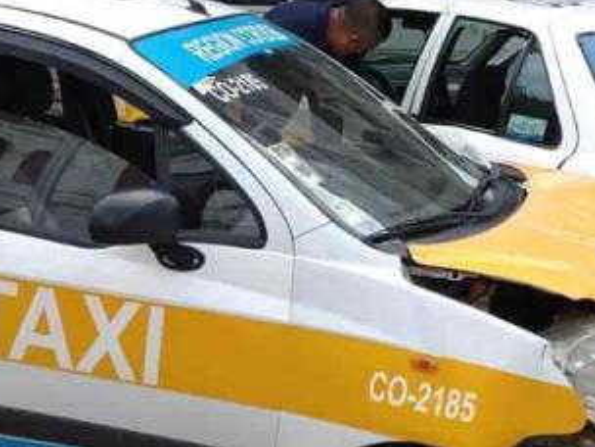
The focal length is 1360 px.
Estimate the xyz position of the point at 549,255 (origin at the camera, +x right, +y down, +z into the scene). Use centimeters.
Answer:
(63, 8, 339)

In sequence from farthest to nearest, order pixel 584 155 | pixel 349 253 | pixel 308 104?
pixel 584 155 > pixel 308 104 > pixel 349 253

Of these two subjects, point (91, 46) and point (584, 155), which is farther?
point (584, 155)

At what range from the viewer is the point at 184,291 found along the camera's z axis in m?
3.29

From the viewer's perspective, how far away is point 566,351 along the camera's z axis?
316cm

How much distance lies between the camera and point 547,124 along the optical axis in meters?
5.16

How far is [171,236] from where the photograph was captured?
3.22m

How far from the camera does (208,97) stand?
3.48 meters

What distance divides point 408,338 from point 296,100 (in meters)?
0.93

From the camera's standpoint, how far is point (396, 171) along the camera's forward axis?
380 centimetres

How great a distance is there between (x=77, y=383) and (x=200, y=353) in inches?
13.4

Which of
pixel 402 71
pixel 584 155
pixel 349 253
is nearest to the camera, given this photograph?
pixel 349 253

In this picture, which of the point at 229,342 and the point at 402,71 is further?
the point at 402,71

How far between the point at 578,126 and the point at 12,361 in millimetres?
2489

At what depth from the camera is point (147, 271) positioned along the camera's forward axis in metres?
3.31

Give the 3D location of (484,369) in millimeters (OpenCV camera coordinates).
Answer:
(425, 331, 3075)

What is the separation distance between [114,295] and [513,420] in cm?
101

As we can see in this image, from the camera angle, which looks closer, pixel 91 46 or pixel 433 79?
pixel 91 46

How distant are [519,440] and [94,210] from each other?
1137 mm

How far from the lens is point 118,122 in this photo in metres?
3.91

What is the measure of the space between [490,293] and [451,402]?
35cm

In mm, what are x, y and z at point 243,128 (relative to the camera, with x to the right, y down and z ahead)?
(-137, -242, 3460)

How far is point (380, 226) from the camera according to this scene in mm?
3423
